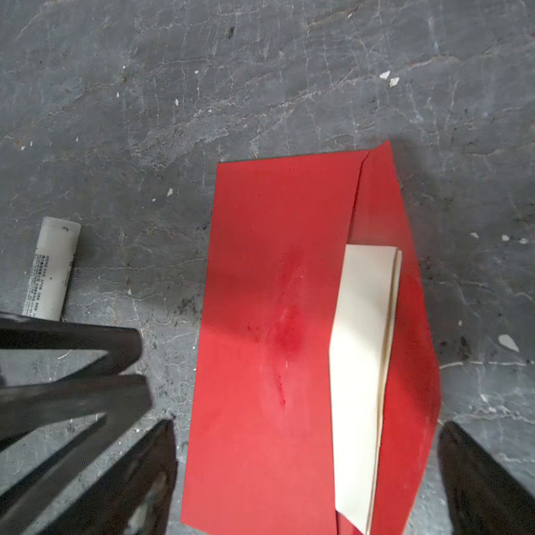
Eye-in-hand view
Q: What direction, left or right, puts the gripper in line with the small white glue-stick tube?
A: left
Q: How far are the fingers' ends from the letter, in centimetres? Number only.
A: 7.7
Q: Along the approach direction, how far is the small white glue-stick tube past the fingertips, in centimetres? Number only.
A: 16.1
